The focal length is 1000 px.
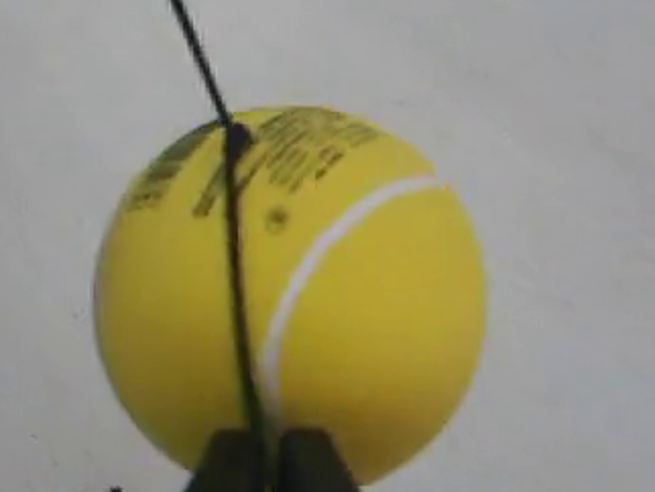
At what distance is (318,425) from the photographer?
11.9 cm

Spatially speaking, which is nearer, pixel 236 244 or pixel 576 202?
pixel 236 244

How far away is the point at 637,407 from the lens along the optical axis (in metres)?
0.296

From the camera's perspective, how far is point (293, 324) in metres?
0.116

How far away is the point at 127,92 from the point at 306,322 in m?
0.340

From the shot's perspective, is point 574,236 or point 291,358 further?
point 574,236

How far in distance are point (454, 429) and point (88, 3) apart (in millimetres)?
298

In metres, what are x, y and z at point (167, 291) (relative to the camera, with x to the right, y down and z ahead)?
(-0.019, 0.006, 0.120)

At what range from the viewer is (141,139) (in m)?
0.415

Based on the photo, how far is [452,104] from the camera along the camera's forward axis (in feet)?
1.283

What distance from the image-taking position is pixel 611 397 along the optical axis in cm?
30.0

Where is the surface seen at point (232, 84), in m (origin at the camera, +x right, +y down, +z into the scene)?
(-0.040, -0.069, 0.426)

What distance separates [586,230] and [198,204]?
0.785 feet

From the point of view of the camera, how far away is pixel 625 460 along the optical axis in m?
0.287

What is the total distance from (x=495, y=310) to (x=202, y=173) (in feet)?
0.704

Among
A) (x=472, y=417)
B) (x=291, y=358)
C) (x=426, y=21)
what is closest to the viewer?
(x=291, y=358)

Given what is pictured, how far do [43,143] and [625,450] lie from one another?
267mm

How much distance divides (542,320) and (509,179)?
2.43 inches

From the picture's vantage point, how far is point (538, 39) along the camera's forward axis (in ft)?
1.329

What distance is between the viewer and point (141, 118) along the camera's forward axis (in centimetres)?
42.3

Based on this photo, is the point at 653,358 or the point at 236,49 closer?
the point at 653,358

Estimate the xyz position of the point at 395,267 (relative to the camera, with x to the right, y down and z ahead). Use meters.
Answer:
(0.008, 0.003, 0.121)

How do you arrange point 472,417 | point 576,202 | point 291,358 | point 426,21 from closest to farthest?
point 291,358, point 472,417, point 576,202, point 426,21
